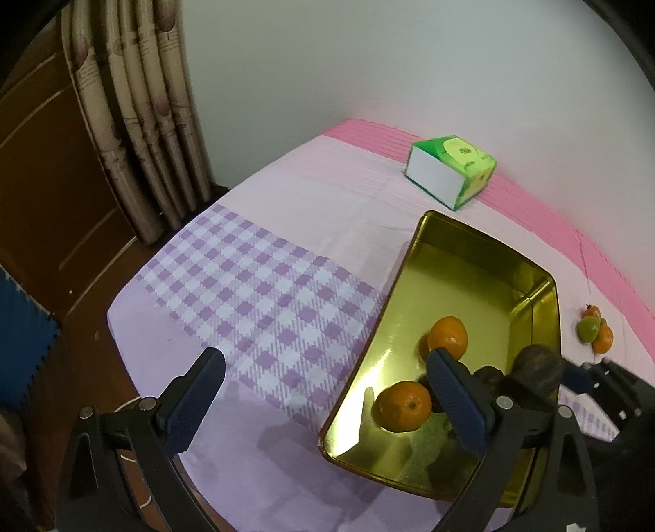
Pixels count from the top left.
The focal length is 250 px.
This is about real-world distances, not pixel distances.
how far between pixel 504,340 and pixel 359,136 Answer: approx. 16.2 inches
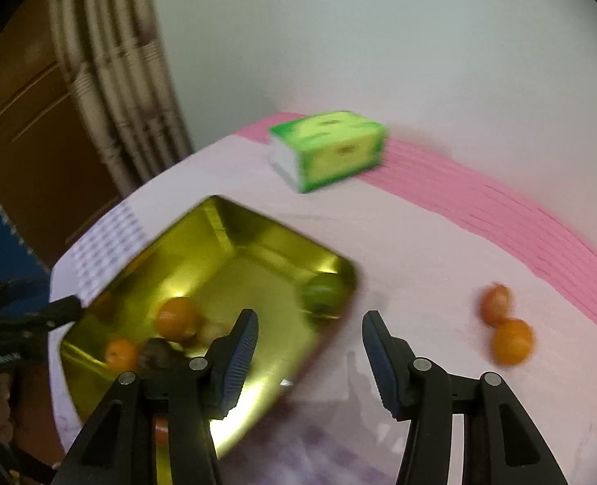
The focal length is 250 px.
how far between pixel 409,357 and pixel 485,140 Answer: approx. 13.8 inches
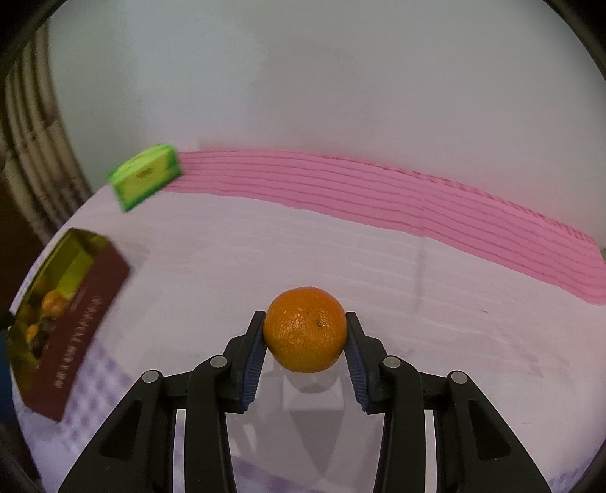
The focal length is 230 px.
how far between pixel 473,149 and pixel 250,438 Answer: approx. 16.5 inches
